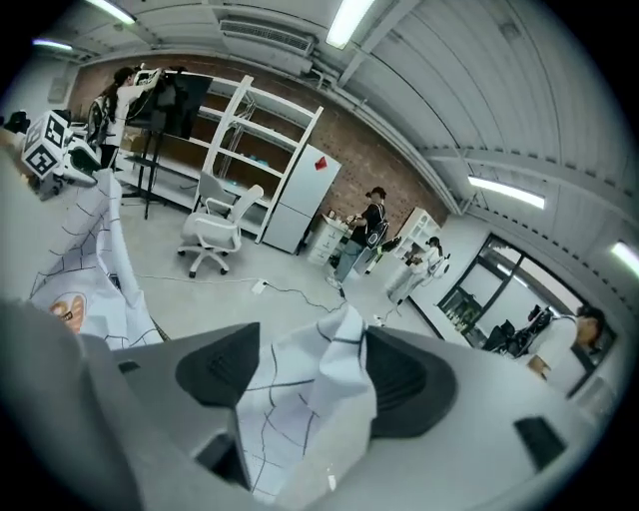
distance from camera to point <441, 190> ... 8 ft
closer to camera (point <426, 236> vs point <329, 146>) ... point <329, 146>
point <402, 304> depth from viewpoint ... 10 ft
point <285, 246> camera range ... 7 ft
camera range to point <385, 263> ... 10 ft
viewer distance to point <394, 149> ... 7 ft
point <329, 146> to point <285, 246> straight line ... 6 ft
